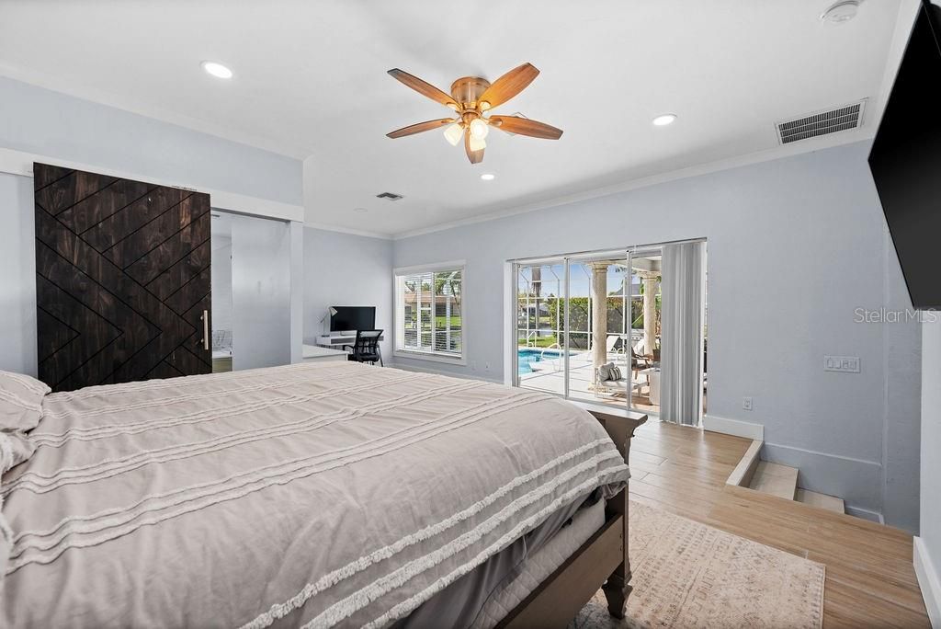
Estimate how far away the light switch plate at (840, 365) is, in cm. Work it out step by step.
Opposite edges: (823, 363), (860, 365)
Real span ≈ 30.8 cm
Apparent span = √((860 - 823)² + (365 - 363)²) = 37 px
Focal length ≈ 390 px
Depth = focal length · real span / apparent span = 390 · 30.8 / 37 = 324.6 cm
